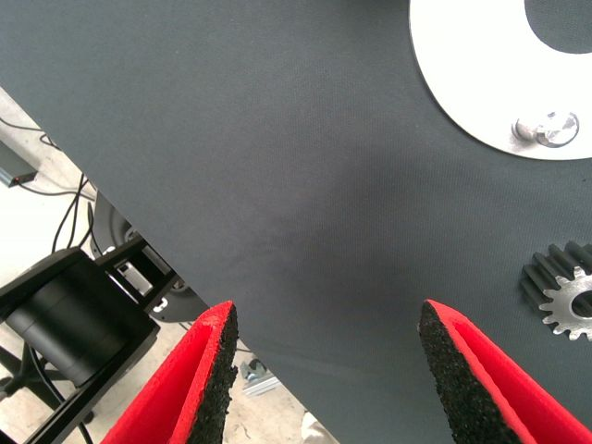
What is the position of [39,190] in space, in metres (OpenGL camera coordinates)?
(-0.981, 0.146, -1.332)

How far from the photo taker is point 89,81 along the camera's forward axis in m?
0.193

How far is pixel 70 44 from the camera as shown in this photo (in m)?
0.187

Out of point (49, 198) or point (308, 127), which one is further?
point (49, 198)

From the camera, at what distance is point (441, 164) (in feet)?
0.573

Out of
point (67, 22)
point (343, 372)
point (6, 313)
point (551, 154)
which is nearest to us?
point (551, 154)

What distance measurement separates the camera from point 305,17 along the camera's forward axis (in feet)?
0.530

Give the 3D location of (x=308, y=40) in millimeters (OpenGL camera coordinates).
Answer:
(5, 88, -165)

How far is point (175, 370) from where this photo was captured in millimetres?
70

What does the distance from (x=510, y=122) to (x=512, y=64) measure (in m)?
0.024

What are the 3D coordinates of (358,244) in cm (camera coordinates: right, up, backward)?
(3.3, -0.9, -19.9)

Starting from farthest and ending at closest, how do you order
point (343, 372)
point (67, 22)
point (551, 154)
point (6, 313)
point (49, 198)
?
point (49, 198) → point (6, 313) → point (343, 372) → point (67, 22) → point (551, 154)

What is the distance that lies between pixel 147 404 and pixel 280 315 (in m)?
0.167

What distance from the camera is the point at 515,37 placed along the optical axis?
14.5cm

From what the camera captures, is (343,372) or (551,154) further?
(343,372)

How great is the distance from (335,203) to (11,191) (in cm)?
158.2

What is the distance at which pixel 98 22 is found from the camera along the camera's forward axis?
0.592ft

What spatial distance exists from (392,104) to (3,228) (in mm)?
1731

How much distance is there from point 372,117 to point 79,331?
0.451 m

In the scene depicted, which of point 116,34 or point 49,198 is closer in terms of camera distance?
point 116,34

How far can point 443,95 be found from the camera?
0.516ft

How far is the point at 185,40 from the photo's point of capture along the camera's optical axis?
17.6 cm

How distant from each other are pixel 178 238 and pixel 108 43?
111mm
